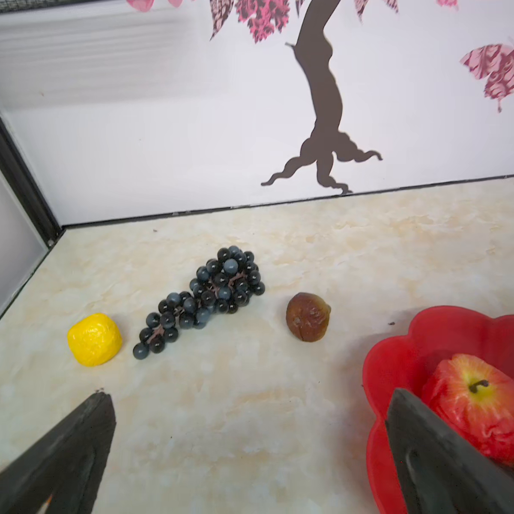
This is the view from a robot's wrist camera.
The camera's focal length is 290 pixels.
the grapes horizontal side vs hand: left
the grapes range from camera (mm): 349
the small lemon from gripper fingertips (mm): 279
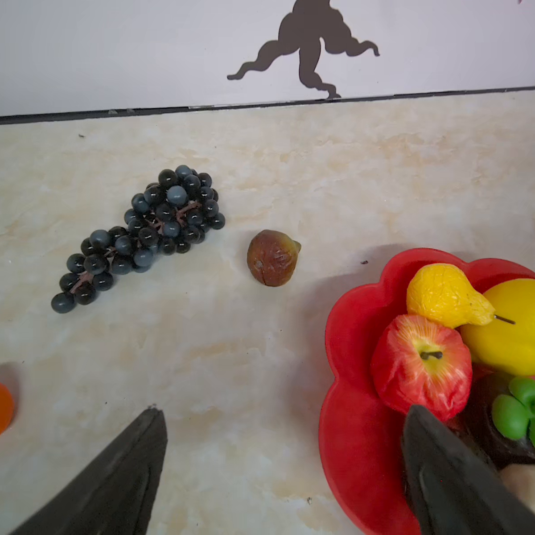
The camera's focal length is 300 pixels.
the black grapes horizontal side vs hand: left
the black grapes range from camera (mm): 279
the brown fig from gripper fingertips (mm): 188
